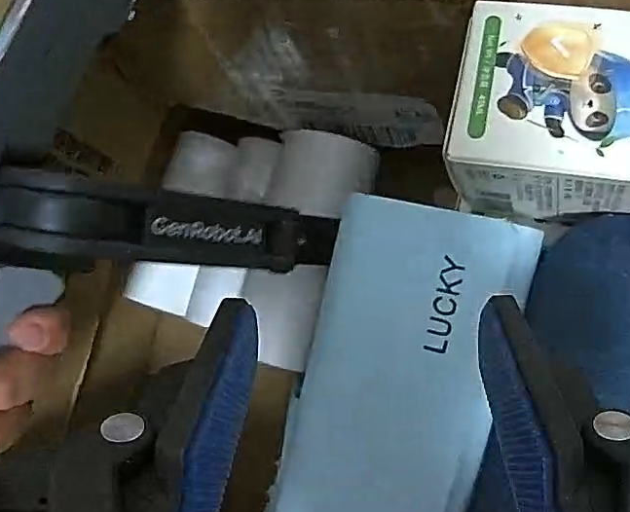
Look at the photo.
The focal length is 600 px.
Which is nearer to the camera, would you say: the surface at x=81, y=108 or the surface at x=408, y=271?

Between the surface at x=81, y=108 and the surface at x=408, y=271, the one closer to the camera is the surface at x=408, y=271.

From the camera's point of view, is the surface at x=408, y=473 more than 8 in away?

No.

depth of the surface at x=302, y=505

Along the camera's viewing axis, the surface at x=302, y=505 is 7 in out.

Camera-to-surface at x=373, y=305 range?

The surface at x=373, y=305 lies at roughly 7 in from the camera.

Find the depth of the surface at x=528, y=427.

In this image, the depth of the surface at x=528, y=427 is roughly 3 in.

need distance the surface at x=373, y=305 to the surface at x=302, y=505

The distance from the surface at x=373, y=305 to the surface at x=302, y=505 is 3 in.

In three-dimensional space, how far apart are the surface at x=408, y=473 and the surface at x=81, y=108?

The real-world distance between the surface at x=408, y=473 and the surface at x=81, y=108 is approximately 9 in.

